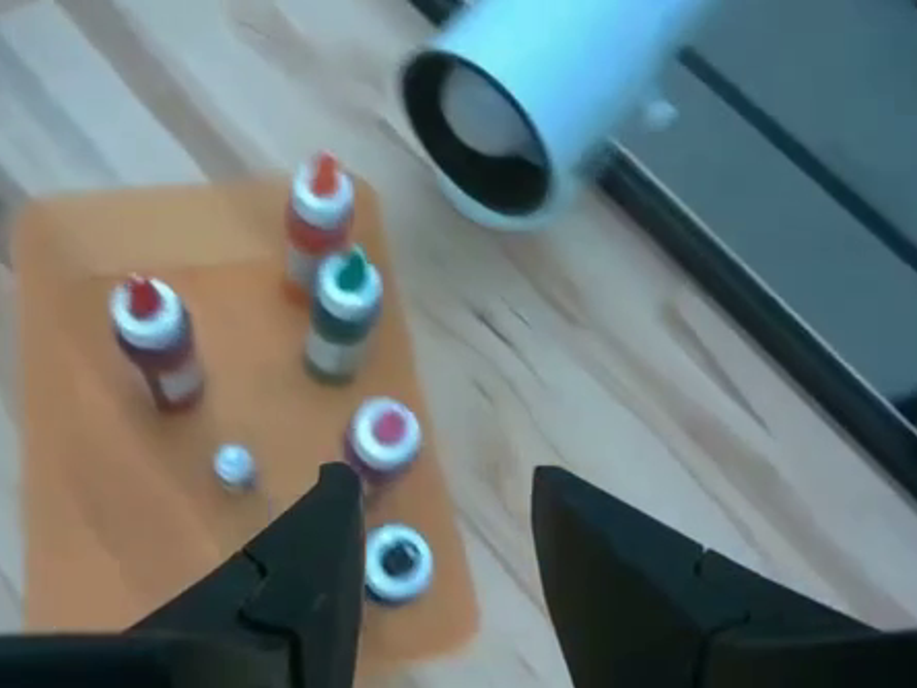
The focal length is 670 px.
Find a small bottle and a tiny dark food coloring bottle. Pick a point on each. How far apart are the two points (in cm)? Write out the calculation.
Small bottle: pixel (151, 318), depth: about 28.9 cm
Tiny dark food coloring bottle: pixel (398, 557), depth: about 27.1 cm
Gap across the image: about 14.5 cm
Depth gap = 28.9 - 27.1 = 1.8 cm
Distance = sqrt(gap across the image^2 + depth gap^2) = sqrt(14.5^2 + 1.8^2) = 14.6 cm
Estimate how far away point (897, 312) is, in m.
1.651
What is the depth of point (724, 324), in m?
0.464
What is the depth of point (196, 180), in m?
0.434
